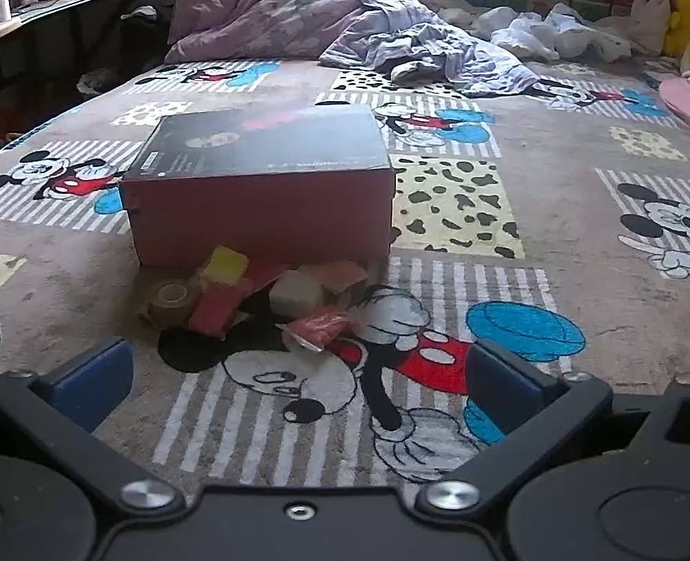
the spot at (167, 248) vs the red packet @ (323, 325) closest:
The red packet @ (323, 325)
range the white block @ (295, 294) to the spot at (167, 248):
16cm
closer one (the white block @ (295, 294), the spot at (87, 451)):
The spot at (87, 451)
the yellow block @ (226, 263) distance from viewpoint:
51cm
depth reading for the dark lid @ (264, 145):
54cm
